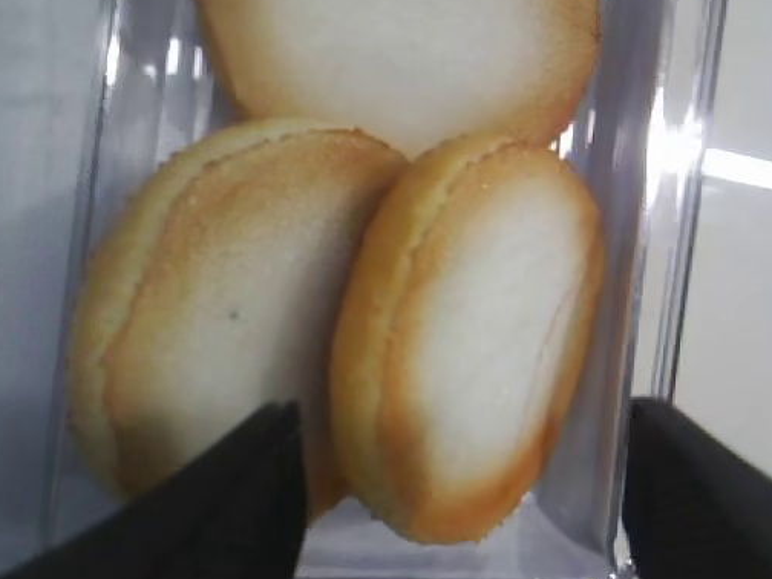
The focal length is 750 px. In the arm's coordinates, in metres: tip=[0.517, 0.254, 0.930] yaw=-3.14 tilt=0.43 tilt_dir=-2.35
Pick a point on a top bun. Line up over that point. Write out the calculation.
Top bun: at (420, 62)
Spot straight below the gripper: (416, 439)
Offset right in the picture ≈ 0.011 m
Offset up in the picture ≈ 0.082 m
Picture right, in the arm's axes = (cos(yaw), sin(yaw)) = (cos(-3.14), sin(-3.14)) = (-1.000, -0.002)
Picture up, in the arm's axes = (-sin(yaw), cos(yaw)) = (0.002, -1.000)
Move = offset right × picture right + offset up × picture up = 0.011 × (-1.000, -0.002) + 0.082 × (0.002, -1.000) = (-0.011, -0.082) m
Target = tip + move = (0.517, 0.254) + (-0.011, -0.082) = (0.506, 0.172) m
Length of the move = √((-0.011)² + (-0.082)²) = 0.083 m
Already lined up (within 0.02 m)? 0.083 ≥ 0.02, so no
